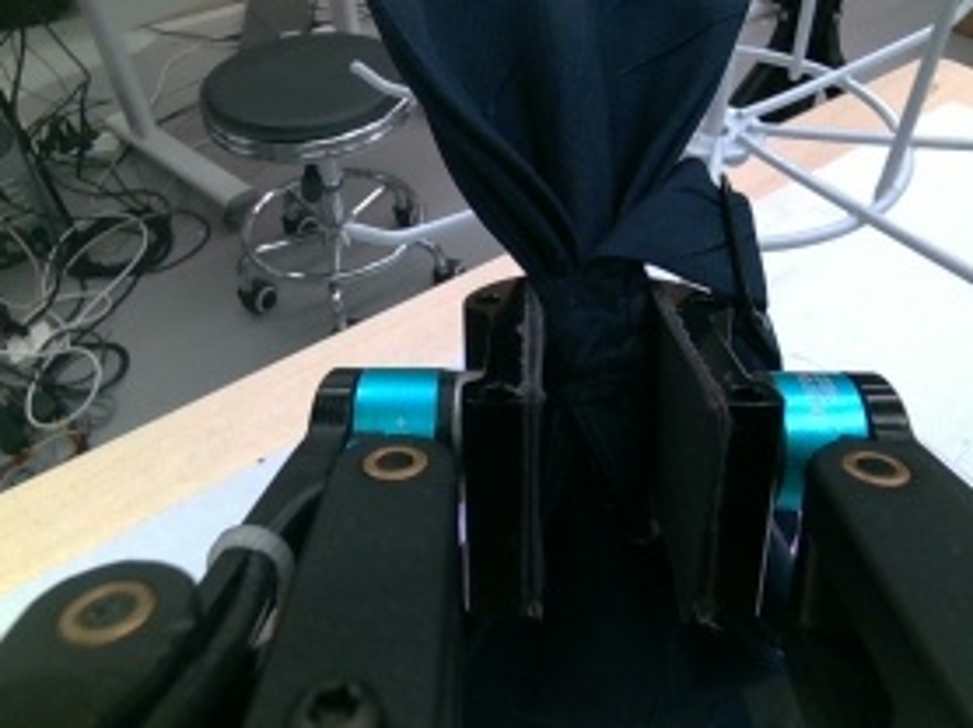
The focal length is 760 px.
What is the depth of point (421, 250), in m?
1.492
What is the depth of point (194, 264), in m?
1.477
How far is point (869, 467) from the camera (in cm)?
7.0
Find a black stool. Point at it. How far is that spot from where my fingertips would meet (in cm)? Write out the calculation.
Where the fingertips would meet: pixel (583, 357), depth ≈ 11.4 cm
Black stool: pixel (292, 110), depth ≈ 106.0 cm
Ahead = object depth - fingertip depth = 106.0 - 11.4 = 94.6 cm
Right of the fingertips ≈ -32.6 cm
Down from the fingertips ≈ -28.3 cm
Distance = sqrt(ahead^2 + right^2 + down^2) = sqrt(94.6^2 + (-32.6)^2 + (-28.3)^2) = 104.0 cm
